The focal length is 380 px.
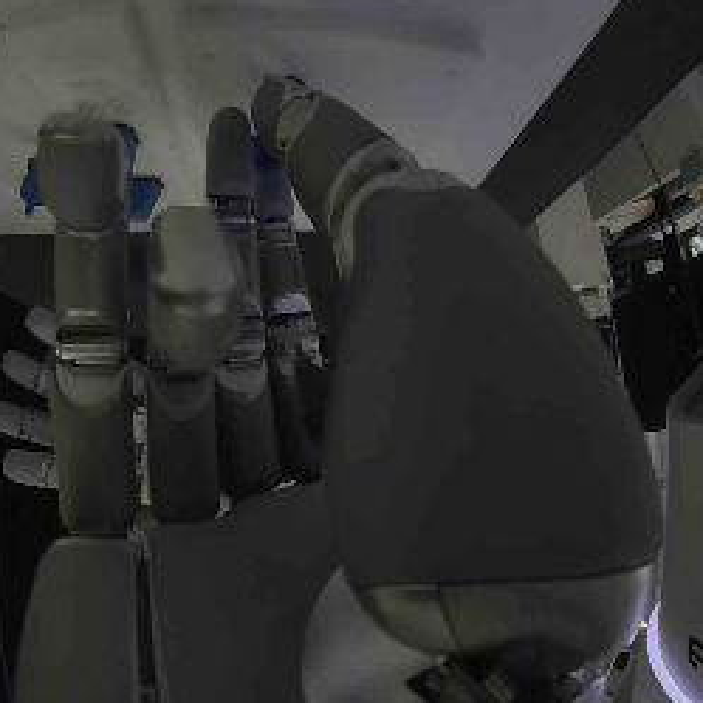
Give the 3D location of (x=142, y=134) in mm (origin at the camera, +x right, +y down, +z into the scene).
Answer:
(-96, -76, 143)

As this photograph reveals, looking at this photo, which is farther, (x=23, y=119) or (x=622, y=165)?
(x=622, y=165)

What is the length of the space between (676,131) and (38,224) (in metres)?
1.226

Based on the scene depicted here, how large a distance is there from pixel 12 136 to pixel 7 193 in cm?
6.8

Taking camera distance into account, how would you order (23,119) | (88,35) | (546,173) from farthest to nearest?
1. (546,173)
2. (23,119)
3. (88,35)

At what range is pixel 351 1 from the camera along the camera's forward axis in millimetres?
102

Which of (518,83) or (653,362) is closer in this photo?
(518,83)

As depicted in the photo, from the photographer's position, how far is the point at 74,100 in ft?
0.375

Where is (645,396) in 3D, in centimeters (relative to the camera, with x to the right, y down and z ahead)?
(96.5, 16.3, 104.8)

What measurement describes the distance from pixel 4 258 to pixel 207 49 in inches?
12.77

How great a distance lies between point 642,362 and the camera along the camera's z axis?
41.77 inches

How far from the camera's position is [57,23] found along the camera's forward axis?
82mm

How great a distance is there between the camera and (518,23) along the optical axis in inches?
4.36

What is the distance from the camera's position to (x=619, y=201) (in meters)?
0.899

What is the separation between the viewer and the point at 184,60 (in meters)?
0.113

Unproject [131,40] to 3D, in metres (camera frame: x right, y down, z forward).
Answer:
(-0.079, -0.085, 0.099)

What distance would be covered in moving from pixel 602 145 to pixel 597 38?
9.4cm

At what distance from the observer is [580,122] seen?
0.557 ft

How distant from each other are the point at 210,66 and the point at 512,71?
12.6 cm

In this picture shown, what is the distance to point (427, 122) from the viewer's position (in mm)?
159

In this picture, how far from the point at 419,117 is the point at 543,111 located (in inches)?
2.79

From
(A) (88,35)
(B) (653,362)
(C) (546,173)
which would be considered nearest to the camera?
(A) (88,35)
